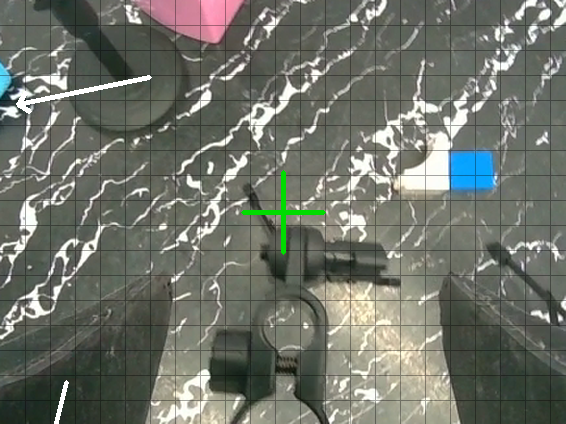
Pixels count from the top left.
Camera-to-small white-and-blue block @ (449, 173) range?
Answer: 43.7 centimetres
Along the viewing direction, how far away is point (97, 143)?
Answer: 48.1 centimetres
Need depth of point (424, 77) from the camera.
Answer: 48.5 centimetres
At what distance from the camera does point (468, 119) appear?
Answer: 47.8 centimetres
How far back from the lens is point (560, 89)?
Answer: 48.0 centimetres
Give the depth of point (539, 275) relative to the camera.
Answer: 45.4 centimetres
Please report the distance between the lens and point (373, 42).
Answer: 49.1 centimetres
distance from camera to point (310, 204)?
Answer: 46.8 centimetres
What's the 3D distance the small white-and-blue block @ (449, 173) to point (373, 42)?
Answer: 15.1 centimetres
